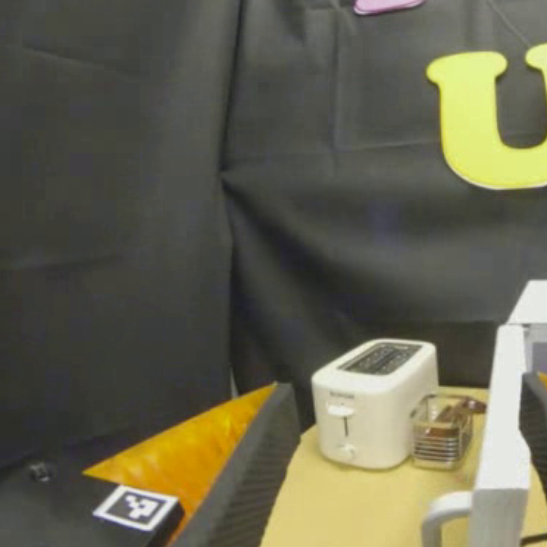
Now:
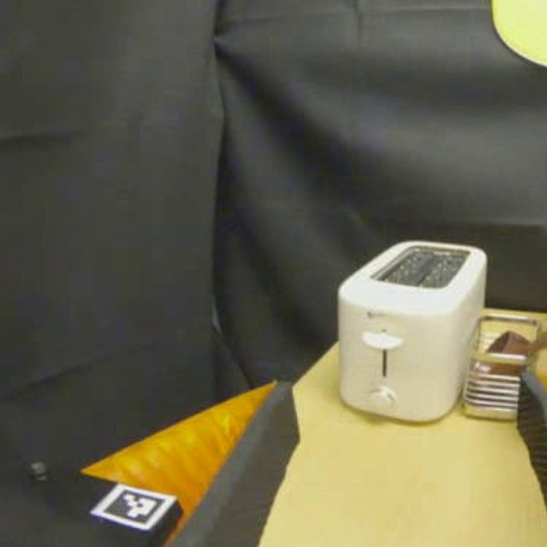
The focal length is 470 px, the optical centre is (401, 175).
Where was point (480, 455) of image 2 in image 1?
[427, 494]
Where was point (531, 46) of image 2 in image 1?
[476, 172]
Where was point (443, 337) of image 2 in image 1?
[389, 409]
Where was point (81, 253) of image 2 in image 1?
[124, 348]
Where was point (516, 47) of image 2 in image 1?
[464, 175]
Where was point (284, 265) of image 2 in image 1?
[290, 357]
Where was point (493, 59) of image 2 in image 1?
[446, 185]
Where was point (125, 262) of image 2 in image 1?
[159, 355]
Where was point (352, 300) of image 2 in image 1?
[321, 384]
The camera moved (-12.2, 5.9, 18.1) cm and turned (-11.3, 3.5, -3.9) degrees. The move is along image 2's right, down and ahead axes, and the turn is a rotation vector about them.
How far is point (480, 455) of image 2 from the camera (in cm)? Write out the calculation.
In image 1: (427, 494)
Lens distortion: too large to triangulate
Estimated depth ≈ 41.9 cm
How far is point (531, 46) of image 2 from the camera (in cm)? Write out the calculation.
In image 1: (476, 172)
Lens distortion: too large to triangulate
Estimated depth ≈ 76.4 cm
